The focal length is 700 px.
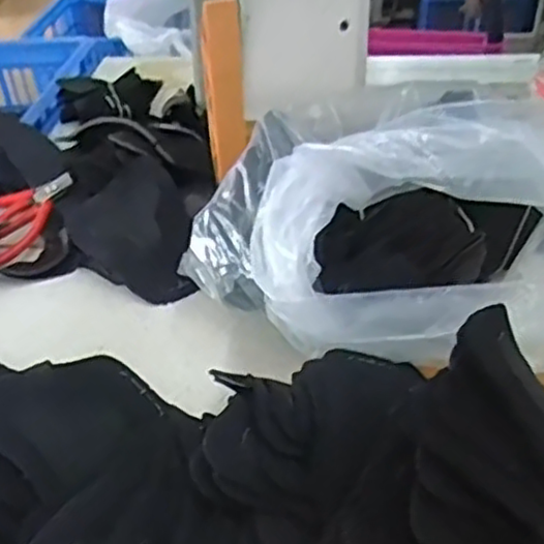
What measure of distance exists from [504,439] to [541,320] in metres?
0.184

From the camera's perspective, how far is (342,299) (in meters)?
0.478

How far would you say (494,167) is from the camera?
51.8 centimetres

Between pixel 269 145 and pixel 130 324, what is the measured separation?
0.186 meters

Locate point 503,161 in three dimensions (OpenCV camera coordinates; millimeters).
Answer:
(159, -71, 517)

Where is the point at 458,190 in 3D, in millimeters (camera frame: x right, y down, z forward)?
(128, -51, 508)

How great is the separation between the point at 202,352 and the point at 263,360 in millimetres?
52

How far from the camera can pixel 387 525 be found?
1.088ft

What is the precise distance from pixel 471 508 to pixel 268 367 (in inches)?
9.69

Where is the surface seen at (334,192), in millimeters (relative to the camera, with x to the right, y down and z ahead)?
(43, -51, 516)

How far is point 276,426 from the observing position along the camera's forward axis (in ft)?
1.247

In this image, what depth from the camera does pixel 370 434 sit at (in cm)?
37.2

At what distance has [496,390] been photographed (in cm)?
35.1

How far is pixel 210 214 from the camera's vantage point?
57.8 cm

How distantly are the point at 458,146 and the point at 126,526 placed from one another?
1.129 ft

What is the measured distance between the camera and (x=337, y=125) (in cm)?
60.4

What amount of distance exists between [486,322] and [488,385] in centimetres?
3.4

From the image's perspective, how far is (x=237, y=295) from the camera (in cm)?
56.4
